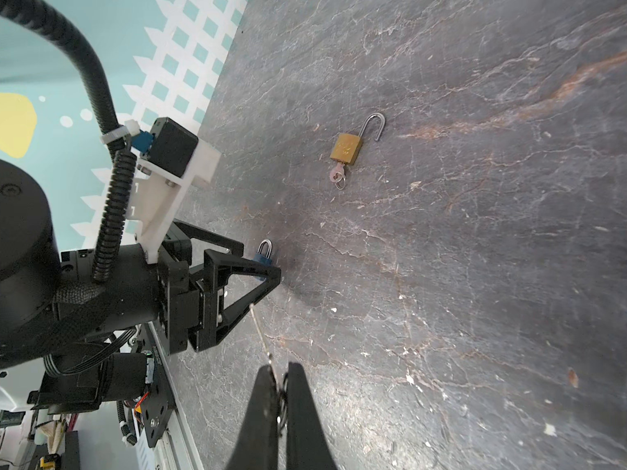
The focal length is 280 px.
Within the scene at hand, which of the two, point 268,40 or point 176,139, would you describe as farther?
point 268,40

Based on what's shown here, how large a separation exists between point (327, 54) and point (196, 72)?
440mm

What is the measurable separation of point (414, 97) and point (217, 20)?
61.5 cm

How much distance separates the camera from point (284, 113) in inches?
14.27

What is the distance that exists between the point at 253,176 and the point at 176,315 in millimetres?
240

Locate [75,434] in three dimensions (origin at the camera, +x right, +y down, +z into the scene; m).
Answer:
(-0.563, 0.441, 0.596)

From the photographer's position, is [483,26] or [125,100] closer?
[483,26]

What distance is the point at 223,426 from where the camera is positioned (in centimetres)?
28.7

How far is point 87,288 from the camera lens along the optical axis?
0.512 feet

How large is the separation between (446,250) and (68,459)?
83.0 centimetres

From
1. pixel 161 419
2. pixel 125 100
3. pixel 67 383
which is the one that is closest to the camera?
pixel 67 383

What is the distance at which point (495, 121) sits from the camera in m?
0.193

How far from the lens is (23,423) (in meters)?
0.914

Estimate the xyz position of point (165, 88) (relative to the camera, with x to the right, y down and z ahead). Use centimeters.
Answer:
(-33.9, -31.4, 58.5)

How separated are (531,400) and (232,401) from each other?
25.5 cm

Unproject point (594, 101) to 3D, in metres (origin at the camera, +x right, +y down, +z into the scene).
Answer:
(0.148, -0.067, 0.164)

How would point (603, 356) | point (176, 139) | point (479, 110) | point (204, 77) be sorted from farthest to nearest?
point (204, 77) > point (479, 110) > point (176, 139) > point (603, 356)

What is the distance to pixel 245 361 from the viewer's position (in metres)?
0.291

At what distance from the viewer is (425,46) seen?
0.243 meters

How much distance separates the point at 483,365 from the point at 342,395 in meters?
0.097

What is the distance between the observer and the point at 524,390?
6.03 inches

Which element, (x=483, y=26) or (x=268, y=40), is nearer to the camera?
(x=483, y=26)

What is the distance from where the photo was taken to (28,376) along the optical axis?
0.288m
